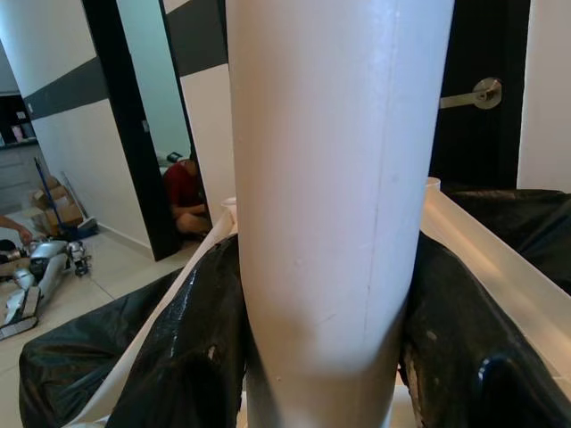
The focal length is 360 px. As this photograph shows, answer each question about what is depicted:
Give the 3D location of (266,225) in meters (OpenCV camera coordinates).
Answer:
(-0.004, 0.003, 0.063)

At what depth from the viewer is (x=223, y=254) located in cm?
7.4

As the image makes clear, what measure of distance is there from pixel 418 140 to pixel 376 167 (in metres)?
0.01

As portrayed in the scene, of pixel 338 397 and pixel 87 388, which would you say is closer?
pixel 338 397

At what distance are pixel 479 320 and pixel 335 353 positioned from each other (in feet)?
0.08

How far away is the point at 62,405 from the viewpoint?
340 mm

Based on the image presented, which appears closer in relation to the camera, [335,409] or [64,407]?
[335,409]

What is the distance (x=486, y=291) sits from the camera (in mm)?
64

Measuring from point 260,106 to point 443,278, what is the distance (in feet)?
0.14

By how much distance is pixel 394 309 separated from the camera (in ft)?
0.22

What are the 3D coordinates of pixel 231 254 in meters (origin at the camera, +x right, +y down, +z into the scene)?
(-0.012, 0.009, 0.075)

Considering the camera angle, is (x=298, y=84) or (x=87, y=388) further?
(x=87, y=388)

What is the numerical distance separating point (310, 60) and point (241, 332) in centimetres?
5.0

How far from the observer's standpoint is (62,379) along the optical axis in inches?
14.17

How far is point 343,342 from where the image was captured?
0.06 m

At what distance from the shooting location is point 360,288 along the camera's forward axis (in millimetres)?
62

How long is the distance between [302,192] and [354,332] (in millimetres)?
27

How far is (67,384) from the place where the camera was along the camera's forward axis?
1.159ft

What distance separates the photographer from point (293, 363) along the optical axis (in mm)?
67

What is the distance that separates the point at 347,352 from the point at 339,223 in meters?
0.03

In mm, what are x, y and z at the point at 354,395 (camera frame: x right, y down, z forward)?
(13, 36, 69)
